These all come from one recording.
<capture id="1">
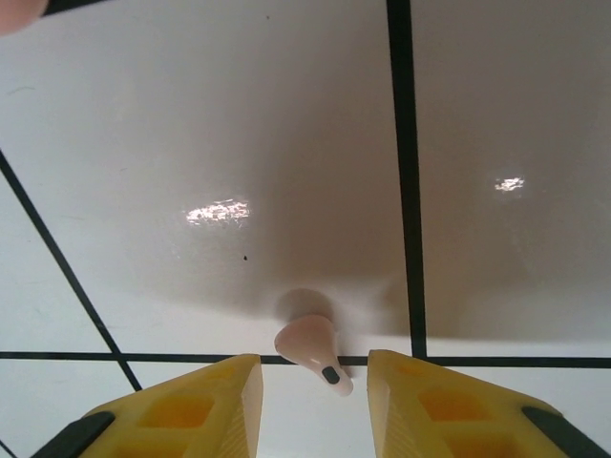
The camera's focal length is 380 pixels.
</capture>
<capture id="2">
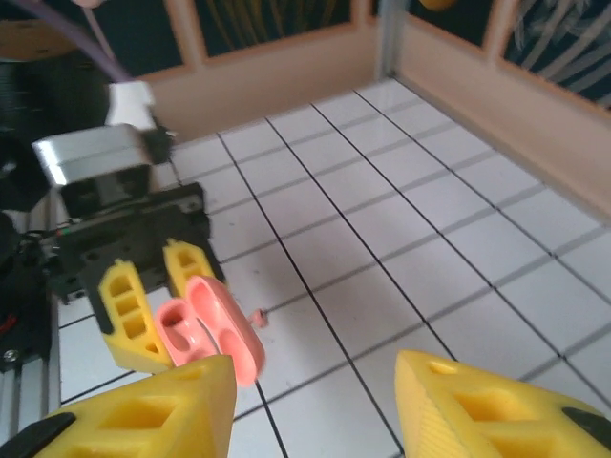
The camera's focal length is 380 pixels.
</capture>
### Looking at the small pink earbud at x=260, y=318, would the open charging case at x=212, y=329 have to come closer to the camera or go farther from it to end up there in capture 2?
Farther.

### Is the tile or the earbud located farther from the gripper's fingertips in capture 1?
The tile.

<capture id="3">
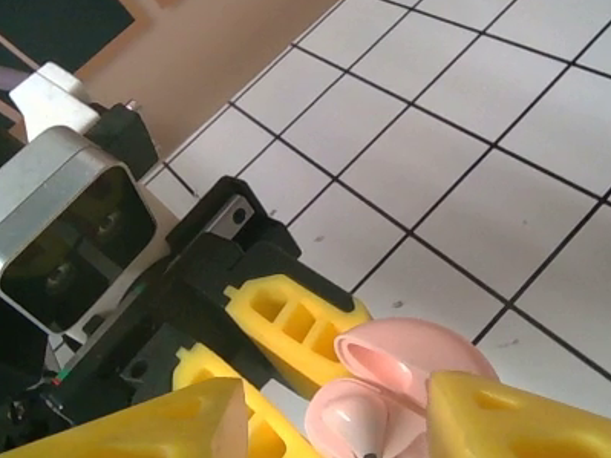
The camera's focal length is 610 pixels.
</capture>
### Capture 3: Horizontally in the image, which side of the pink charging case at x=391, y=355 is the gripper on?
Left.

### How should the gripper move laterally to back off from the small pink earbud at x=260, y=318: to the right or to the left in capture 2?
Right.

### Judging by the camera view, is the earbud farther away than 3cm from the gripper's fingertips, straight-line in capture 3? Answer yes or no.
Yes.

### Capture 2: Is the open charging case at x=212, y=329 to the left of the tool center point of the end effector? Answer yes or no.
Yes.

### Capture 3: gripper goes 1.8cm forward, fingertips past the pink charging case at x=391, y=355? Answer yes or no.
No.

